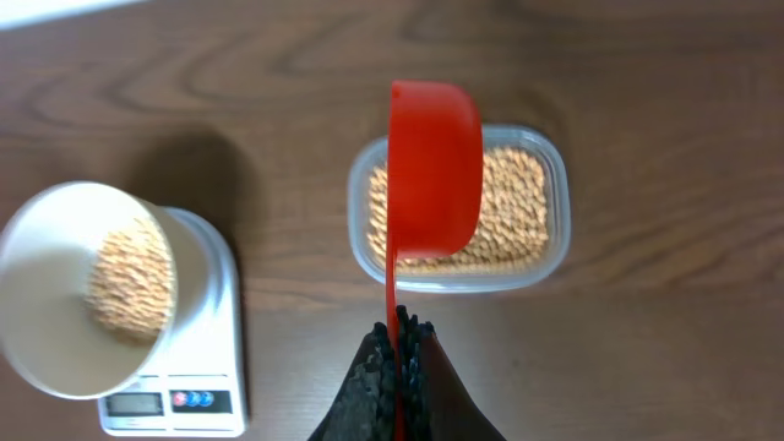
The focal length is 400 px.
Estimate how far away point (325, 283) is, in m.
0.381
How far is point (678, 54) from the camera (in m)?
0.340
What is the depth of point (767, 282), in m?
0.318
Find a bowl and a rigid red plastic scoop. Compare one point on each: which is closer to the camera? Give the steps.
Bowl: at (69, 357), depth ≈ 33.7 cm
Rigid red plastic scoop: at (434, 185), depth ≈ 10.2 cm
Depths: 10.2 < 33.7
Closer: rigid red plastic scoop
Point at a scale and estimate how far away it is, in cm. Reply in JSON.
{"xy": [184, 399], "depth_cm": 38.0}
